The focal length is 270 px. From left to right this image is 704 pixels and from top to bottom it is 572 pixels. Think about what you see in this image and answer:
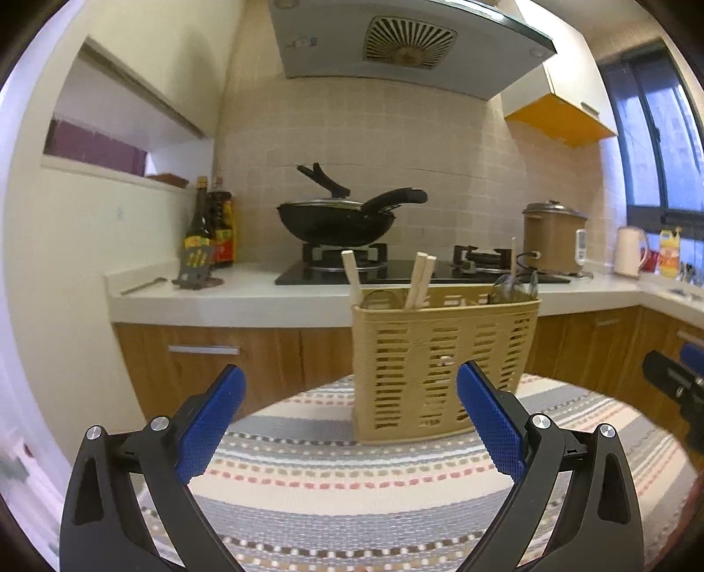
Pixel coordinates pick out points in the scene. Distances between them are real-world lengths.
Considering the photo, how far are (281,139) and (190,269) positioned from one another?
0.687m

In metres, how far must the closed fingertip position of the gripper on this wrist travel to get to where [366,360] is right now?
0.094

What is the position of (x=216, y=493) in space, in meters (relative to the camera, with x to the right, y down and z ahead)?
(-0.118, 0.176, 0.166)

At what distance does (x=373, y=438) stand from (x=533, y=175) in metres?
1.324

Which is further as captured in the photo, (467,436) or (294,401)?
(294,401)

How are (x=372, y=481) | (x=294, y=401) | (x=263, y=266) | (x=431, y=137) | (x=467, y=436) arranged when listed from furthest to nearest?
(x=431, y=137)
(x=263, y=266)
(x=294, y=401)
(x=467, y=436)
(x=372, y=481)

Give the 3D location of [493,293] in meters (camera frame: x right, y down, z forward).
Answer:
(0.137, 0.001, 0.237)

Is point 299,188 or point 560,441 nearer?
point 560,441

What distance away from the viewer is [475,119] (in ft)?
3.000

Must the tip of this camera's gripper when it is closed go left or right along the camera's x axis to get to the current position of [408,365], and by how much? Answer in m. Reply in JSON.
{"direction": "right", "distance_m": 0.049}

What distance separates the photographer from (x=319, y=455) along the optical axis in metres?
0.230

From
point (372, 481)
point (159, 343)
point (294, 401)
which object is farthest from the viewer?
point (159, 343)

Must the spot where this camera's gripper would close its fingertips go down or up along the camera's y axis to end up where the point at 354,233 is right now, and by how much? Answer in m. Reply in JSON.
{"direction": "up", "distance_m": 0.172}

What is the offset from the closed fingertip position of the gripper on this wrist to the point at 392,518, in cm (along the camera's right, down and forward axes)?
(3.2, 14.3, 2.6)

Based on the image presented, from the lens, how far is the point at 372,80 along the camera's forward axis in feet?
2.794

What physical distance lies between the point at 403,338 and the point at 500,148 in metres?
1.180

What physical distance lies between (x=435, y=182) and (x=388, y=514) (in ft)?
3.452

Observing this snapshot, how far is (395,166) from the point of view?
0.941 metres

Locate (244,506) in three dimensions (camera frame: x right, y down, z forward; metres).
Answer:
(-0.088, 0.178, 0.159)

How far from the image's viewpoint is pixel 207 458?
0.069 metres

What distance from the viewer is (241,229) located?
3.091ft

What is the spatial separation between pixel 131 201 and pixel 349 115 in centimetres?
81.8

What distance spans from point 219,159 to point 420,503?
1140mm

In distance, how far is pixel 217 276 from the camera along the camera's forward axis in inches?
24.39

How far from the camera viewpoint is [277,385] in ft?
1.471

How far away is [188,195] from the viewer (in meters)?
0.708

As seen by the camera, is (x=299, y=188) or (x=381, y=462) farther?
(x=299, y=188)
